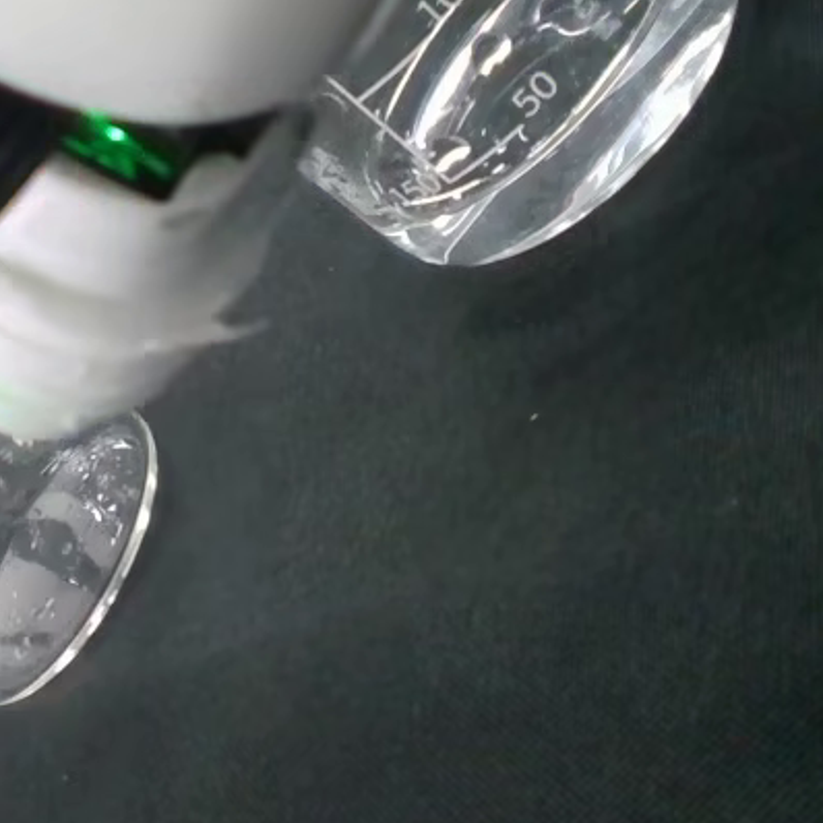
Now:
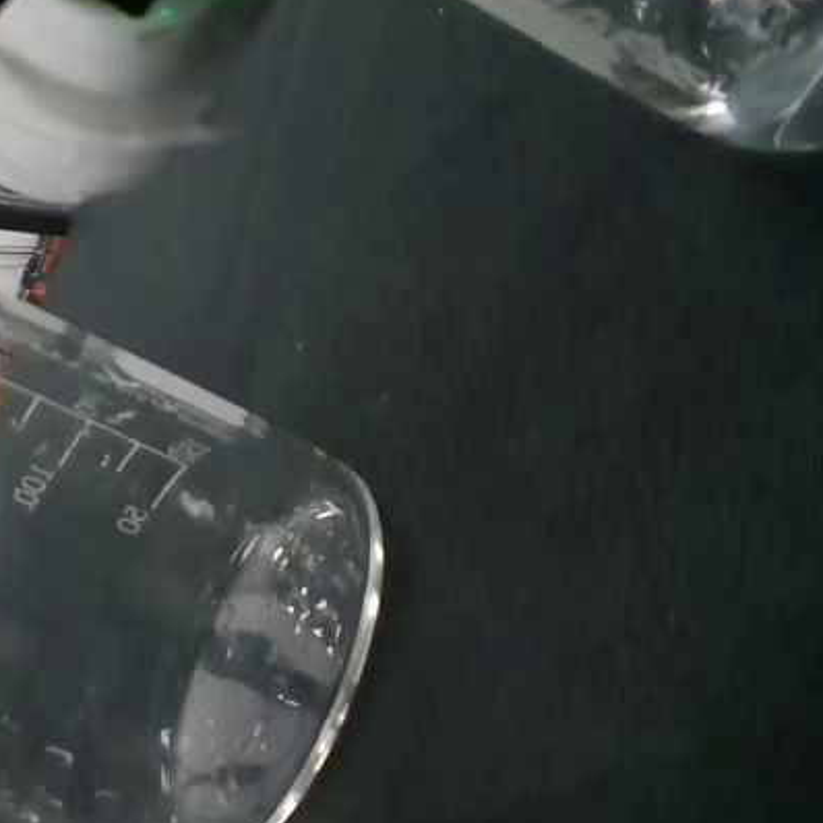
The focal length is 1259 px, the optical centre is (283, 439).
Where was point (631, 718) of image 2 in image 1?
[296, 615]
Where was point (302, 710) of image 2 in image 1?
[85, 590]
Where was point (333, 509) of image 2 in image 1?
[125, 444]
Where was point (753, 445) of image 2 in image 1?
[395, 449]
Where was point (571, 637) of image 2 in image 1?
[271, 559]
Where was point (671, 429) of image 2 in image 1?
[353, 428]
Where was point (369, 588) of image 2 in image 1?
[142, 506]
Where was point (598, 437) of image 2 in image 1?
[311, 423]
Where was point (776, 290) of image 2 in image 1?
[428, 347]
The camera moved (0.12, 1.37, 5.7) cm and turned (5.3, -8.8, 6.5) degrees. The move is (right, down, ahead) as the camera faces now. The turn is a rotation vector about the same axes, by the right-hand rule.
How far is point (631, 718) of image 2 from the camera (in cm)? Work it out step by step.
Match in image 1: (296, 615)
Lens distortion: small
Corrected for the turn = (296, 615) rotated by (-5.3, 8.8, -6.5) degrees = (520, 725)
Disparity in x = 520 - 631 = -111 px
Pixels from centre = 520 - 283 = 237 px
Depth = (focal length * move right - pixels from centre * move ahead) / disparity = (1259 * 0.12 - 237 * 5.7) / (-111) = (151.08 - 1350.9) / (-111) = -1199.82 / (-111) = 10.8 cm
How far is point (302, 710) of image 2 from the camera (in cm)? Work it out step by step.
Match in image 1: (85, 590)
Lens distortion: small
Corrected for the turn = (85, 590) rotated by (-5.3, 8.8, -6.5) degrees = (303, 718)
Disparity in y = 718 - 710 = 8 px, too small to triangulate
Depth by eye: about 15.8 cm
